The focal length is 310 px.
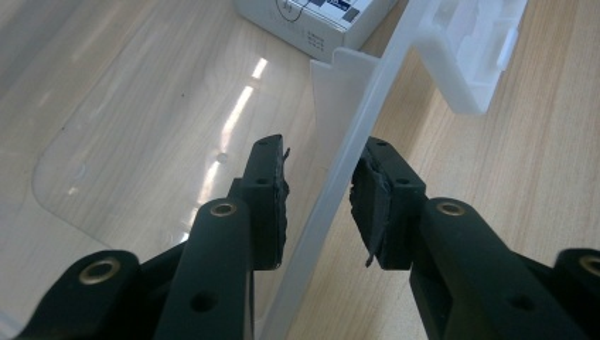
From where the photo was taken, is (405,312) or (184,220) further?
(184,220)

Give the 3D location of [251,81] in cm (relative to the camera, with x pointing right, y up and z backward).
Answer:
(-3.1, 5.6, -19.3)

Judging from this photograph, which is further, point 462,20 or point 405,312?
point 405,312

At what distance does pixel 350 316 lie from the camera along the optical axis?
15.0 centimetres

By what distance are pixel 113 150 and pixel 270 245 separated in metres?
0.150

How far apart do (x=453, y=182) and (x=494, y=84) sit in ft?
0.190

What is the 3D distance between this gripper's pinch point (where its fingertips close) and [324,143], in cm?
6.5

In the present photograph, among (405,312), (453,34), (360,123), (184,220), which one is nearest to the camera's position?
(360,123)

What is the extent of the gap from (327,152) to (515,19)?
0.343 feet

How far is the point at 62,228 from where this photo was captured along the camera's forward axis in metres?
0.175

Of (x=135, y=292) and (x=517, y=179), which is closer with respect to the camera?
(x=135, y=292)

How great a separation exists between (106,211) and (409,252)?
0.553 ft

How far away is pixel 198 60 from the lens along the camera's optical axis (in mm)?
201

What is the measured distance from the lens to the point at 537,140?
168 millimetres

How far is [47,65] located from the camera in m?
0.210

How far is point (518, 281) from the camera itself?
0.055m

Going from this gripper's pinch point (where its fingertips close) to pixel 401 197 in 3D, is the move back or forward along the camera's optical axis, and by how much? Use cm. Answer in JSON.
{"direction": "back", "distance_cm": 2.8}

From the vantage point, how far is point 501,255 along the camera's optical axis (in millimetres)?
61

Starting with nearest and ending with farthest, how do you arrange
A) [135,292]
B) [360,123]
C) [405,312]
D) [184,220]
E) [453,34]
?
[135,292], [360,123], [453,34], [405,312], [184,220]

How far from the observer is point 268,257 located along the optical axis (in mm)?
87

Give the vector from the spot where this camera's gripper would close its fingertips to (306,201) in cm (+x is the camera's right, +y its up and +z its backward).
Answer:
(-0.1, -2.2, -6.1)

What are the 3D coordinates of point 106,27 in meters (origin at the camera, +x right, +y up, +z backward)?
(-0.137, 0.101, -0.216)

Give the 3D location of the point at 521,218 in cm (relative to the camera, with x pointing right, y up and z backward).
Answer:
(11.4, -2.5, -15.7)

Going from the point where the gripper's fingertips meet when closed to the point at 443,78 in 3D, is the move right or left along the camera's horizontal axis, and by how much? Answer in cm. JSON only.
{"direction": "right", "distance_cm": 4.9}

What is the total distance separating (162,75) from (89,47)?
0.062 metres

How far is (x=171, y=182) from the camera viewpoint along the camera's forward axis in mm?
178
